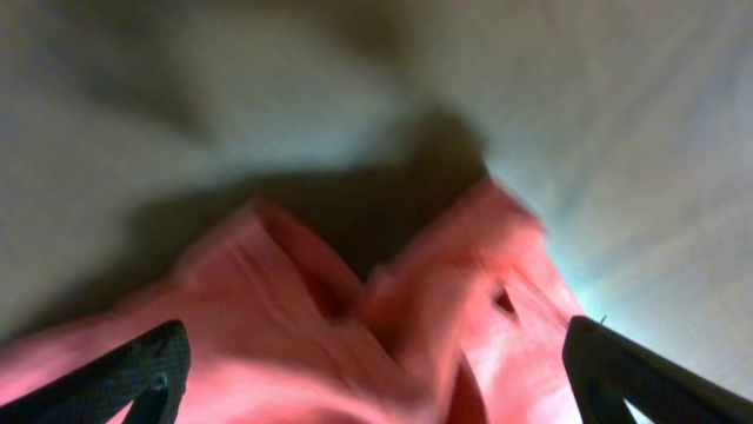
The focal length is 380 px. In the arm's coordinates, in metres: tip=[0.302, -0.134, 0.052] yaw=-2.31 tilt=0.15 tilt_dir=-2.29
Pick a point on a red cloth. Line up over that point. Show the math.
Red cloth: pixel (257, 272)
Where the gripper would land: (349, 231)
Gap right in the image ≈ -0.037 m
Gap up in the image ≈ -0.009 m
Image right, in the arm's axes = (cos(yaw), sin(yaw)) = (cos(-2.31), sin(-2.31)) = (-0.674, -0.739)
Image up, in the arm's axes = (-sin(yaw), cos(yaw)) = (0.739, -0.674)
Move = gap right × image right + gap up × image up = -0.037 × (-0.674, -0.739) + (-0.009) × (0.739, -0.674) = (0.018, 0.033) m
Goal = tip + move = (0.302, -0.134) + (0.018, 0.033) = (0.320, -0.101) m
Distance to move = √(0.018² + 0.033²) = 0.038 m
Lined up before the move (within 0.02 m)? 0.038 ≥ 0.02, so no
